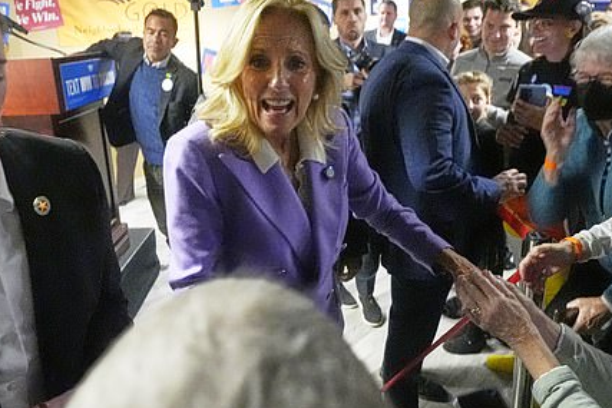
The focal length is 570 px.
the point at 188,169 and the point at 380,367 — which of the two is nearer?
the point at 188,169

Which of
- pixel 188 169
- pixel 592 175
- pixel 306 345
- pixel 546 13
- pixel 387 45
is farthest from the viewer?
pixel 387 45

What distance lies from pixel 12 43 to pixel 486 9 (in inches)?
164

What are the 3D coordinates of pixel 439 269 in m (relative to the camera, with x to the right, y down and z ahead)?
(0.42, 0.21, 1.80)

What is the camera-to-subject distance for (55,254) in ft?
3.30

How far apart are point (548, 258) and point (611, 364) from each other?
47 centimetres

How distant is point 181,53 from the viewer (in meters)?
7.28

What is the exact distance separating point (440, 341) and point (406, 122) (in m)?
0.87

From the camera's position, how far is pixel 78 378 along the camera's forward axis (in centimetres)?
106

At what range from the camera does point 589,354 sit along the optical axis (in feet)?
4.45

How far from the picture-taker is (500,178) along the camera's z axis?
237cm

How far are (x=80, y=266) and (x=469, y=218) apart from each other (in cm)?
165

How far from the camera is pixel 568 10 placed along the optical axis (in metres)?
2.69

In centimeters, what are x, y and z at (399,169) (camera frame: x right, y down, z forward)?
(38, -14, 233)

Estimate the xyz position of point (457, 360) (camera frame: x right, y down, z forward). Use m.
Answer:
(0.84, 0.87, 3.13)

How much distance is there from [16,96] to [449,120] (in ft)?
5.25

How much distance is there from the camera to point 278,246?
1.46m

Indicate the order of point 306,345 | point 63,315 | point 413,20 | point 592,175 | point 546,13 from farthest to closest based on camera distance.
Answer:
point 546,13, point 413,20, point 592,175, point 63,315, point 306,345

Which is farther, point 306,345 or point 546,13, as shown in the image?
point 546,13

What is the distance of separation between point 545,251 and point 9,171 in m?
1.47

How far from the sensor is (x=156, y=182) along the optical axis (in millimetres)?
4142

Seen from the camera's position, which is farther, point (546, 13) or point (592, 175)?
point (546, 13)

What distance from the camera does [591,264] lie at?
1961 millimetres
